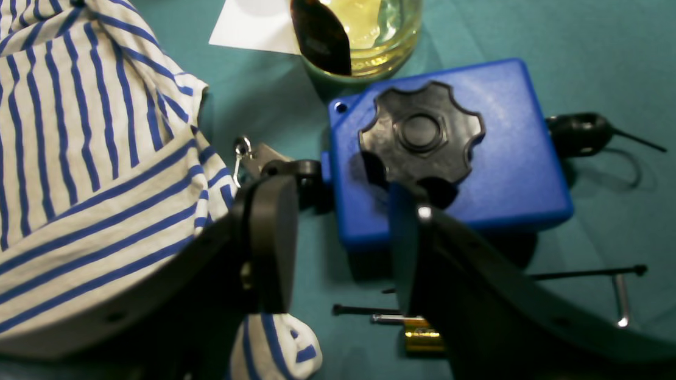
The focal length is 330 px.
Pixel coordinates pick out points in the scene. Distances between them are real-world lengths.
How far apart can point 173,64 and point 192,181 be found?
8.4cm

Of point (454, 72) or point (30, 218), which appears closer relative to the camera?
point (454, 72)

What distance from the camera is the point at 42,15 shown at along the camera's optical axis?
0.852 ft

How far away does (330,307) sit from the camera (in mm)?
201

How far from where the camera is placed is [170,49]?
0.812 feet

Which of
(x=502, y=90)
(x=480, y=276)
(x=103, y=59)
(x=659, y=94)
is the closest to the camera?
(x=480, y=276)

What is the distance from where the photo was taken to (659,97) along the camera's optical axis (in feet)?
0.69

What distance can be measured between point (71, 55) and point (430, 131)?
27.2 cm

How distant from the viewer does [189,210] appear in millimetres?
214

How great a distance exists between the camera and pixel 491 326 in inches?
2.51

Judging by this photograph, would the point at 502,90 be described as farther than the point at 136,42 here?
No

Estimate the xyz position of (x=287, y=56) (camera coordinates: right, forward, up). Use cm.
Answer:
(-3.6, 23.8, 9.5)

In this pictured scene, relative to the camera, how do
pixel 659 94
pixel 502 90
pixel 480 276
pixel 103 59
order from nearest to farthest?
pixel 480 276 → pixel 502 90 → pixel 659 94 → pixel 103 59

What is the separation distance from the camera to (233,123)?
0.756ft

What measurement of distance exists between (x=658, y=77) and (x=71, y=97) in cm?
40.3

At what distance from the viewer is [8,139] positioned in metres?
0.24

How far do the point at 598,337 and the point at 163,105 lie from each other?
0.785ft

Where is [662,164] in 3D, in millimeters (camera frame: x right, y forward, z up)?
(199, 201, 16)

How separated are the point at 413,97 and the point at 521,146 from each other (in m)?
0.06

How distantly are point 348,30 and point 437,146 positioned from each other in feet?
0.32

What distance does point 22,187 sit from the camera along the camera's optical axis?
231 mm

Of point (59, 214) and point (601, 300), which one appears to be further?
point (59, 214)

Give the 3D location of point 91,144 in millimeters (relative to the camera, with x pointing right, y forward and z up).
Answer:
(-173, 233, 32)
